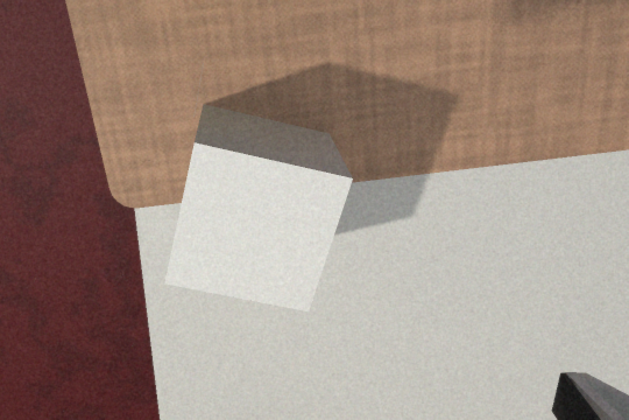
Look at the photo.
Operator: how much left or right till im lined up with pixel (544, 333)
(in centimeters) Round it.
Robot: It's 15 cm right.
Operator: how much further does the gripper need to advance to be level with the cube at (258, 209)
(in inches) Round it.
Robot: I'd say 4 in.
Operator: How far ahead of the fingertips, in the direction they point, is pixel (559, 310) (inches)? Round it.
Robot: Approximately 7 in.
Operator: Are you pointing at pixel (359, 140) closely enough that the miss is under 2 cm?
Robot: Nope.
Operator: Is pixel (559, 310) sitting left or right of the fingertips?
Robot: Should be right.
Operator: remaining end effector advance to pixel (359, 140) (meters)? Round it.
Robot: Roughly 0.17 m ahead of the tips.
